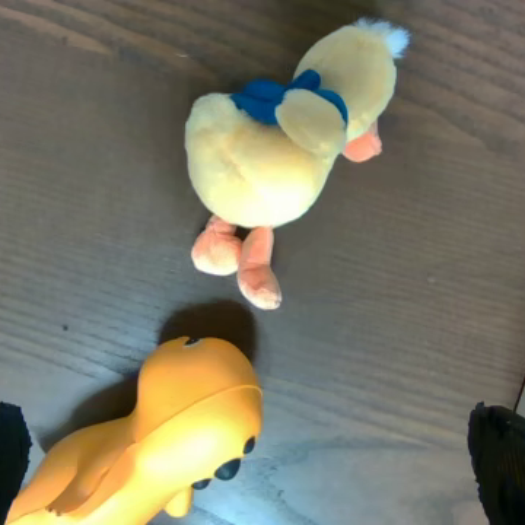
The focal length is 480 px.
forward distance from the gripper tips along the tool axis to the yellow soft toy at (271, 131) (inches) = 5.5
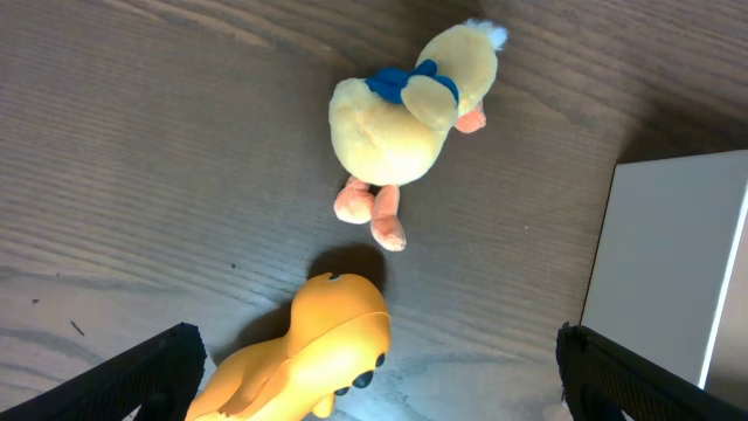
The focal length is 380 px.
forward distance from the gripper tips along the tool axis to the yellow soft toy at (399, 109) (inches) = 5.5
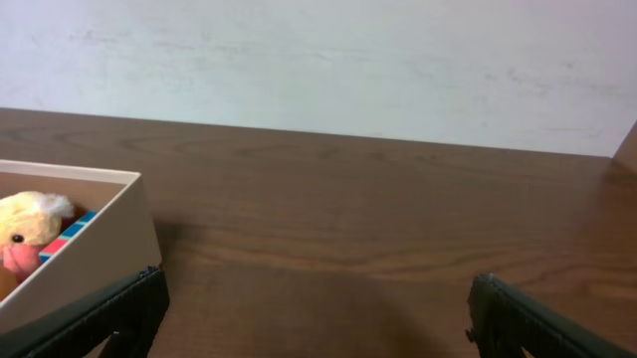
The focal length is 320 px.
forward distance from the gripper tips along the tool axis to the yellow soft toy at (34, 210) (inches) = 5.4
